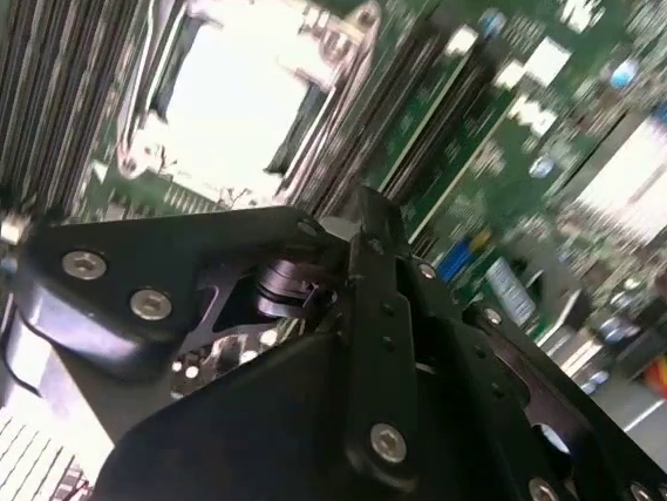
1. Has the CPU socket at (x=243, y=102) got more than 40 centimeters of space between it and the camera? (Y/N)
N
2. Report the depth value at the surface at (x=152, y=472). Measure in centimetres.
roughly 5.6 centimeters
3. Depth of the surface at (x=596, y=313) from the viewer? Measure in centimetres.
roughly 23.0 centimeters
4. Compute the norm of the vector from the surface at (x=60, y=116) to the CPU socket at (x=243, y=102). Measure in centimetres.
roughly 7.2 centimeters
